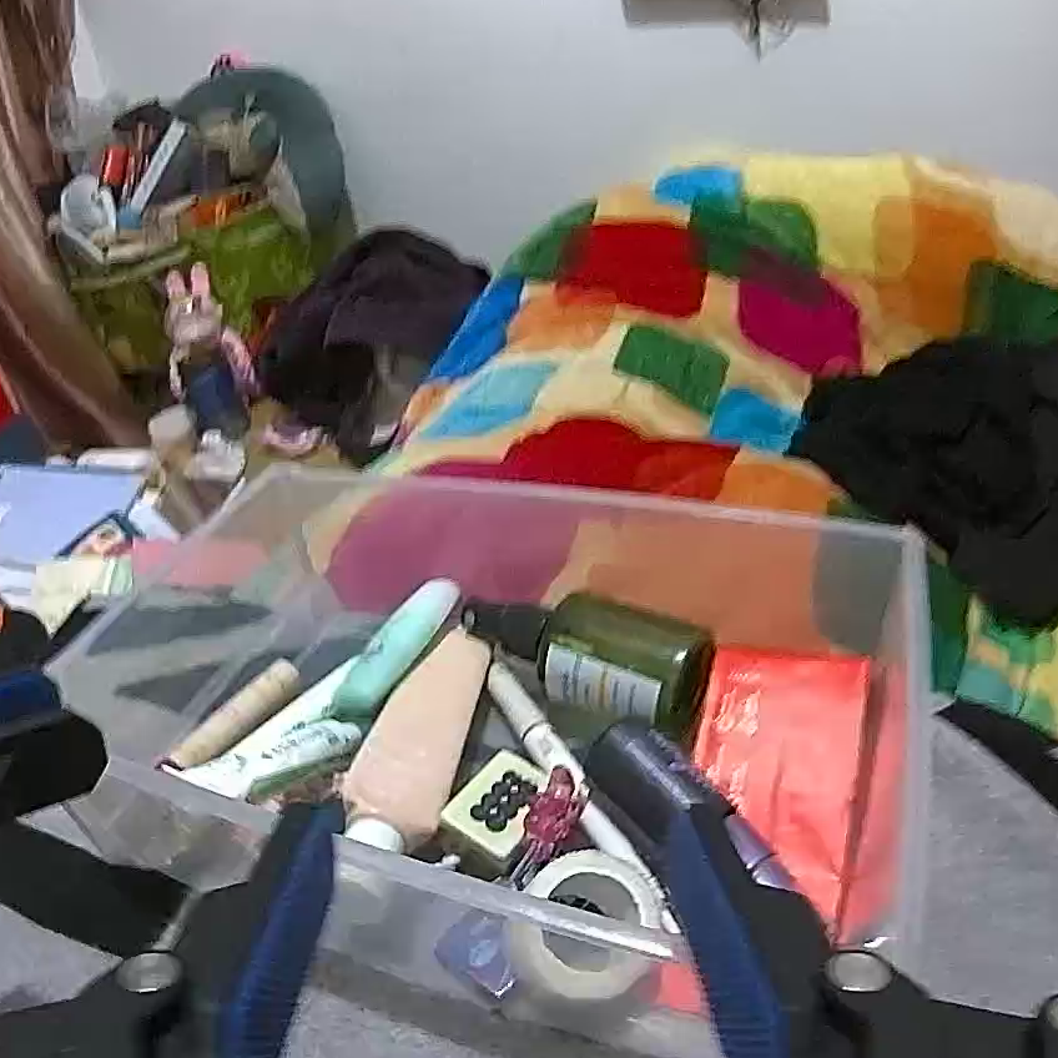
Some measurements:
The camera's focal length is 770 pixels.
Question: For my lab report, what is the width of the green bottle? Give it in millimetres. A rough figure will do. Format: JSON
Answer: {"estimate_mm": 39}

